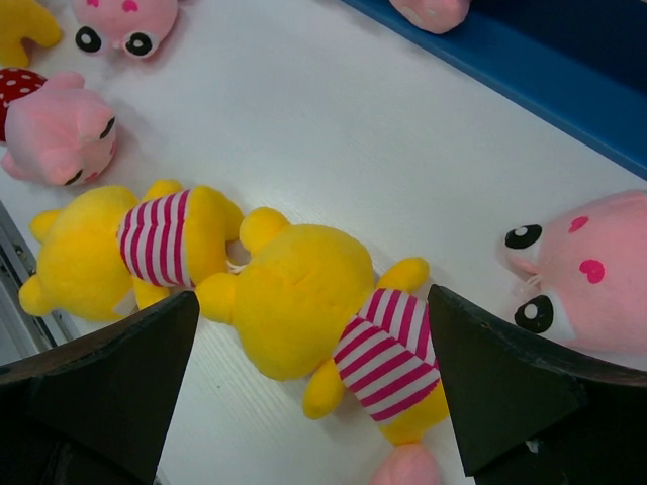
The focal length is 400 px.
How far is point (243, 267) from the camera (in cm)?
31.9
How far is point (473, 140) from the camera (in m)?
0.366
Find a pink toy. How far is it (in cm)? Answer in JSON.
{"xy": [59, 130], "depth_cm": 37.6}
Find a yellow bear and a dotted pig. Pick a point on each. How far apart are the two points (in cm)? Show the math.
Yellow bear: pixel (115, 252), depth ≈ 31.7 cm
Dotted pig: pixel (133, 25), depth ≈ 45.3 cm
Offset in the image plane ≈ 26.3 cm
Depth offset = 45.3 - 31.7 = 13.6 cm
Total distance = √(offset in the image plane² + depth offset²) = √(26.3² + 13.6²) = 29.6 cm
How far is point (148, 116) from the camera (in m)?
0.464
